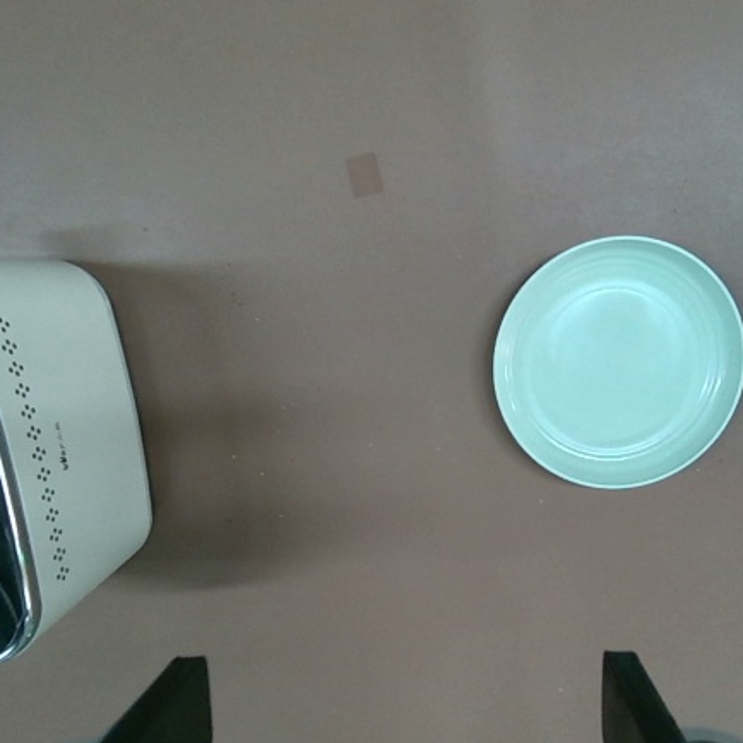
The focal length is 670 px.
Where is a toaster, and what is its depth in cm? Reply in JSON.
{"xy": [23, 466], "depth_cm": 39.0}
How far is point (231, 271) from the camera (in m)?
0.524
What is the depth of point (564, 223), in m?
0.519
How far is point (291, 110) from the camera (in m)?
0.500
